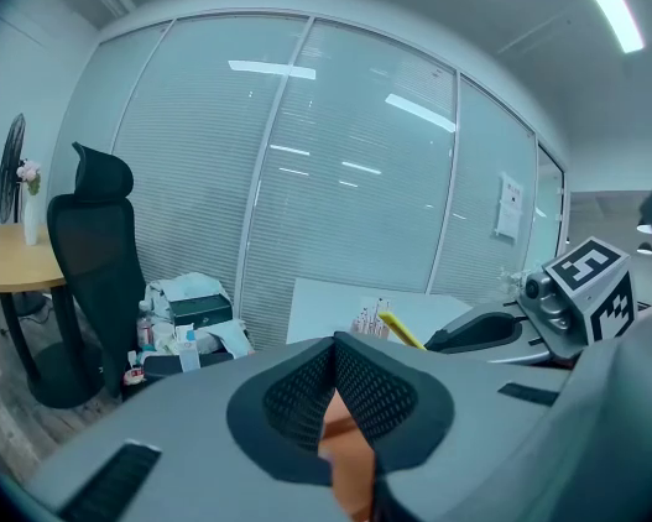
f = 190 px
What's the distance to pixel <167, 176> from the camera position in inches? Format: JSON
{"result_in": 31.0}
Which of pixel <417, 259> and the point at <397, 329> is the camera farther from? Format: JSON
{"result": "pixel <417, 259>"}
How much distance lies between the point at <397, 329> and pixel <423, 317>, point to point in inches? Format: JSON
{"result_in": 27.2}
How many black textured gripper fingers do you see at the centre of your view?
There are two gripper fingers.
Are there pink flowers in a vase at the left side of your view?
Yes, there are pink flowers in a white vase on the table.
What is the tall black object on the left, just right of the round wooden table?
A black office chair
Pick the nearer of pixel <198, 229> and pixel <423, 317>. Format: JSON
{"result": "pixel <423, 317>"}
